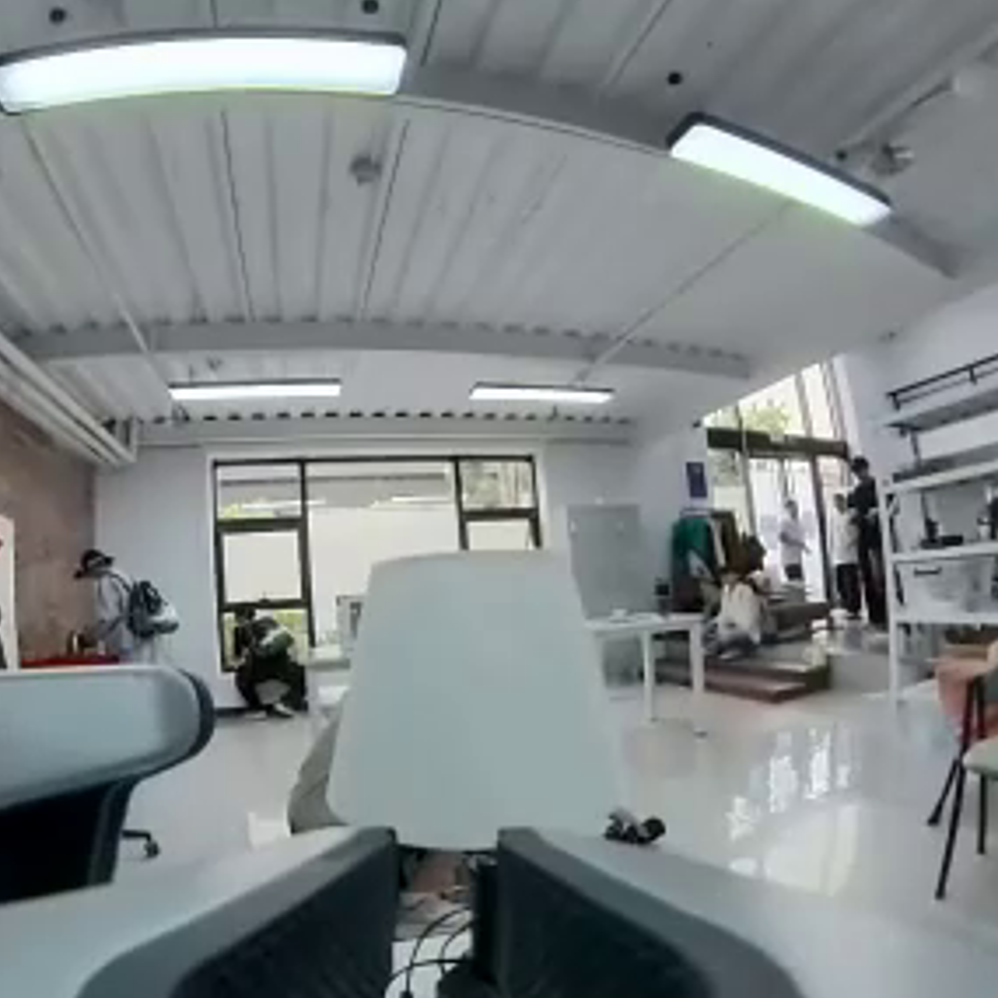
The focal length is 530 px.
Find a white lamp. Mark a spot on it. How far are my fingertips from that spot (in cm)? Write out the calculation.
Where the fingertips would meet: pixel (396, 821), depth ≈ 10.7 cm
White lamp: pixel (477, 733), depth ≈ 29.3 cm
Ahead = object depth - fingertip depth = 29.3 - 10.7 = 18.6 cm
Right of the fingertips ≈ 3.5 cm
Down from the fingertips ≈ 3.8 cm
Straight-line distance = sqrt(ahead^2 + right^2 + down^2) = sqrt(18.6^2 + 3.5^2 + 3.8^2) = 19.3 cm
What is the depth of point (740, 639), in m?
4.659
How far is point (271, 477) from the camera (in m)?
4.811
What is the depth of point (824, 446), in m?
5.008
